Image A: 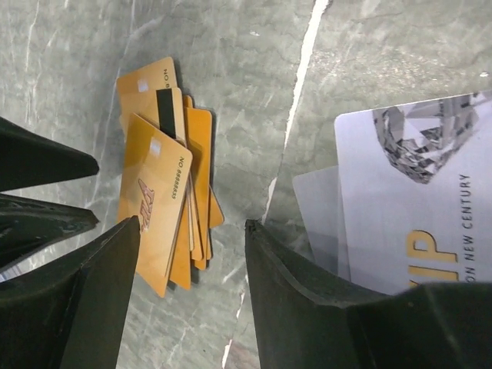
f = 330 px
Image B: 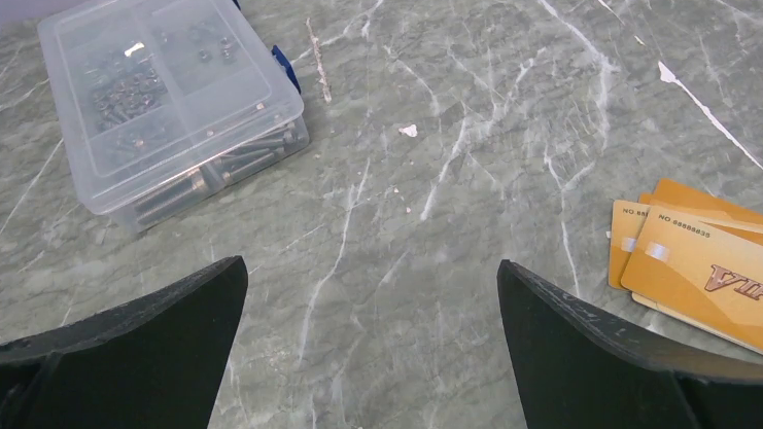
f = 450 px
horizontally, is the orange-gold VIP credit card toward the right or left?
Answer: right
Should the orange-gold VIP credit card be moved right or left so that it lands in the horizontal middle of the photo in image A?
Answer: right
